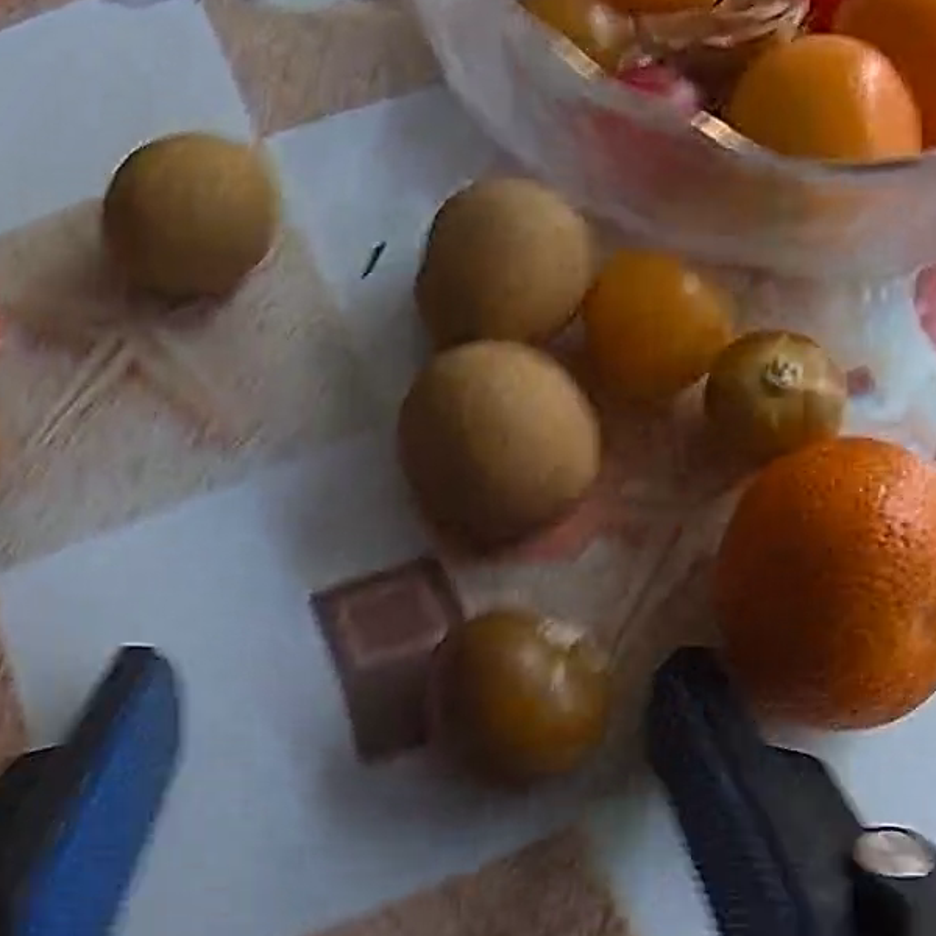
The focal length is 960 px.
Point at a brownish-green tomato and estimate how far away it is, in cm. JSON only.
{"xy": [521, 698], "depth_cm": 10.9}
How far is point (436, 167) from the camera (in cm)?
16.6
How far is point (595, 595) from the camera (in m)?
0.131
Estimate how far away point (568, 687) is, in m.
0.110
